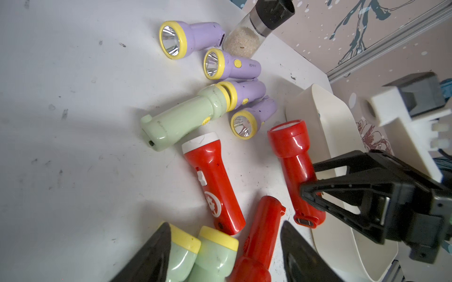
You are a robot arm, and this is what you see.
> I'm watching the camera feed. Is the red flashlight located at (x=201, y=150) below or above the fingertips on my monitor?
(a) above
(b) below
(a)
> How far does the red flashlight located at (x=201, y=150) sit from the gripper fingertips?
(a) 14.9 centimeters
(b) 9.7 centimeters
(b)
